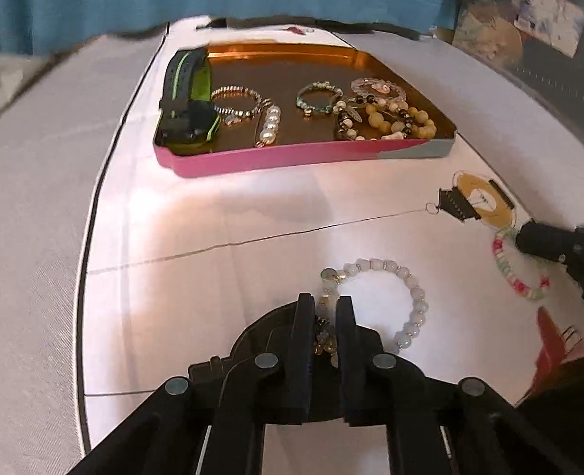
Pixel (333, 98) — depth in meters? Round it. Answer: 0.26 m.
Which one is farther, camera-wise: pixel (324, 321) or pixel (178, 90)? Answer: Pixel (178, 90).
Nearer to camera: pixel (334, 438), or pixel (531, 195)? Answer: Pixel (334, 438).
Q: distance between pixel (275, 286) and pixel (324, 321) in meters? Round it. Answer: 0.03 m.
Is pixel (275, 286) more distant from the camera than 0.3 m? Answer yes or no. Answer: No.
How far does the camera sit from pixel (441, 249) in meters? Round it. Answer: 0.16 m.
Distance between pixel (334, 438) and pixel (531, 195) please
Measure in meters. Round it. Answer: 0.26 m.
